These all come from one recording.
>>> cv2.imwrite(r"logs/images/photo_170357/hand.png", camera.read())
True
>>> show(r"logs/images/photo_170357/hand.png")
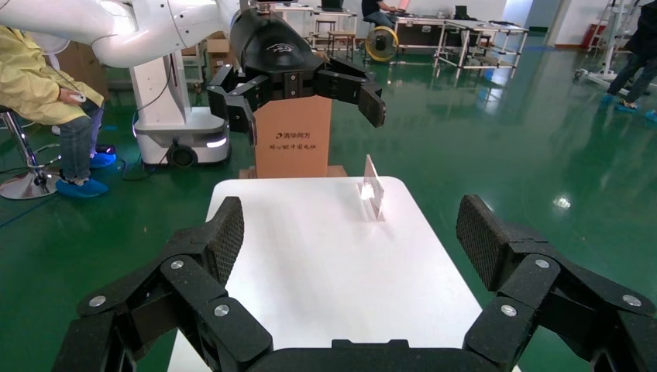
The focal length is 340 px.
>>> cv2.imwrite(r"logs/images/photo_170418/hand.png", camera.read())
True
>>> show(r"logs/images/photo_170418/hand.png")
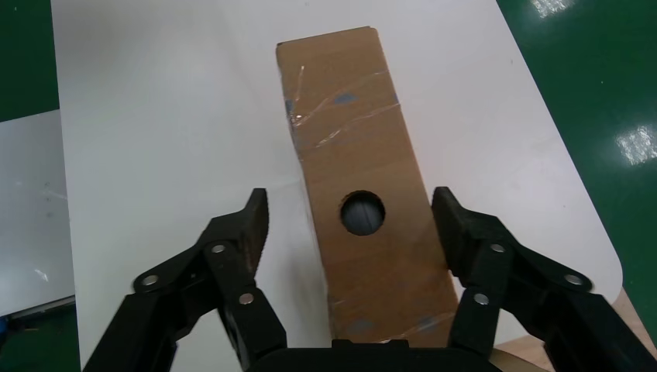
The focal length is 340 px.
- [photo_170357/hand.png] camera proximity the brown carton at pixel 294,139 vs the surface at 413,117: the brown carton at pixel 294,139
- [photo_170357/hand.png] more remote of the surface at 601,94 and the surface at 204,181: the surface at 601,94
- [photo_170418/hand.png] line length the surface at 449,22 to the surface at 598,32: 1.3 m
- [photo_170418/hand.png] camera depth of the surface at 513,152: 0.4 m
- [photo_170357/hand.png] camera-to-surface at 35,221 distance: 2.0 m
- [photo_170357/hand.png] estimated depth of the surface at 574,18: 5.3 m
